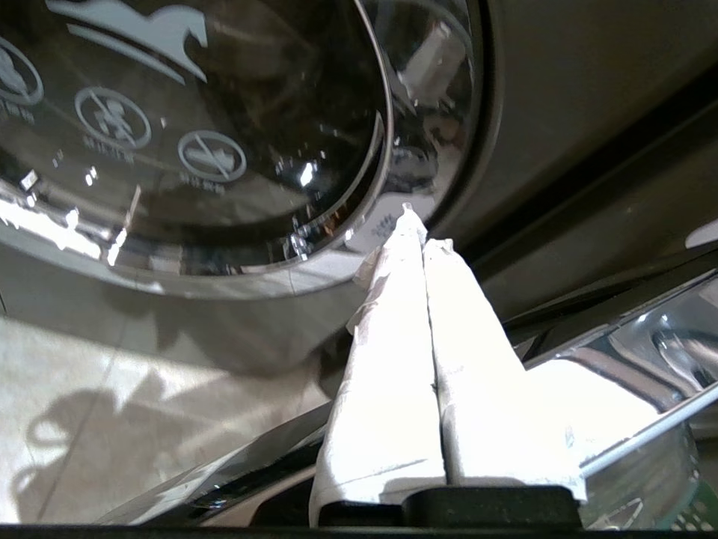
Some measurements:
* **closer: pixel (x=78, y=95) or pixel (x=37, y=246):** pixel (x=78, y=95)
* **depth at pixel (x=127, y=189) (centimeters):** 46
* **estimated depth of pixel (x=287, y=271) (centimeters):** 52
